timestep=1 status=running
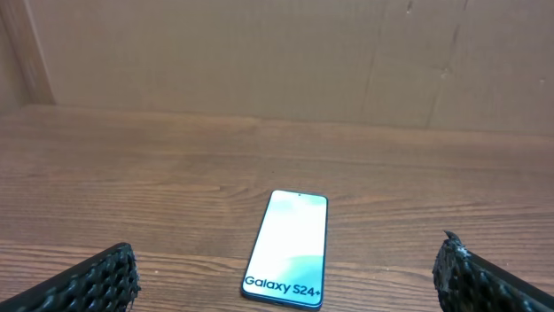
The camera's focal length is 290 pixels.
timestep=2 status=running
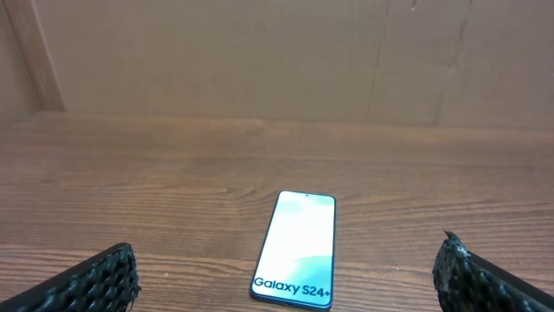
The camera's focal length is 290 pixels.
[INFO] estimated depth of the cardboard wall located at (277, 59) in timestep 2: 55.9 cm.
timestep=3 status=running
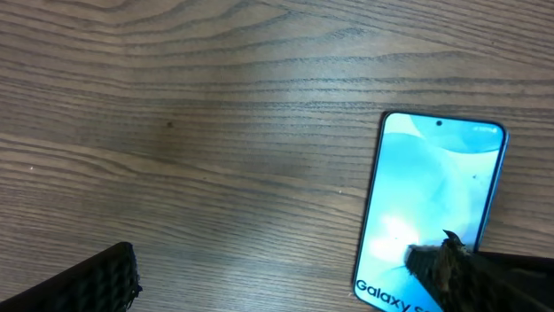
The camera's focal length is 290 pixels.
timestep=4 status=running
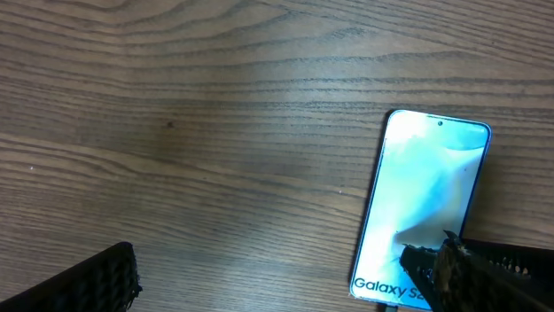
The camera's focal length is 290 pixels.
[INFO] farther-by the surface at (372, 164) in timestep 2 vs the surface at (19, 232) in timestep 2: 14.0 cm.
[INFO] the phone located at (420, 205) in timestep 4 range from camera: 22.9 cm.
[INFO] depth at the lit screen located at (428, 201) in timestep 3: 22.8 cm.
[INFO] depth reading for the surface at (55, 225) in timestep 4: 21.9 cm.
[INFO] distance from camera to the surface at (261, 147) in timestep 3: 21.9 cm.
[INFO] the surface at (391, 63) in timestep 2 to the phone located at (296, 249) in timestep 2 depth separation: 25.3 cm.
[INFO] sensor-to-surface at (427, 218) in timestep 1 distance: 36.5 cm.
